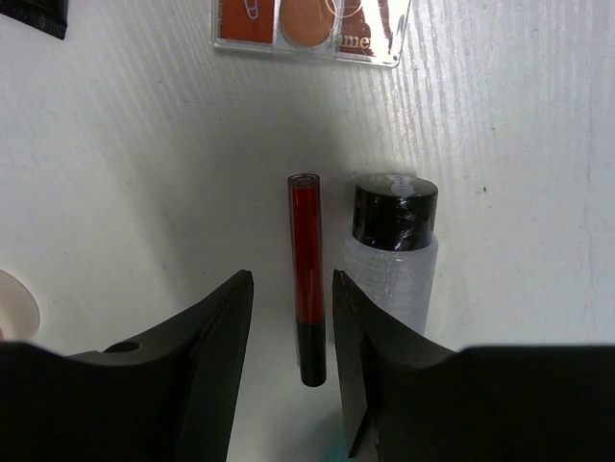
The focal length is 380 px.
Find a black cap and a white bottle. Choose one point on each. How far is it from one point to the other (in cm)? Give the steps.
Black cap: at (394, 218), depth ≈ 12.8 cm
White bottle: at (391, 245), depth ≈ 13.1 cm
Offset in the image plane ≈ 0.9 cm
Depth offset = 13.1 − 12.8 = 0.3 cm
Distance = √(offset in the image plane² + depth offset²) = √(0.9² + 0.3²) = 0.9 cm
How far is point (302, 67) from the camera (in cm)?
13.7
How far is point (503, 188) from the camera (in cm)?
15.2
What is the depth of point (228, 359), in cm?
10.6
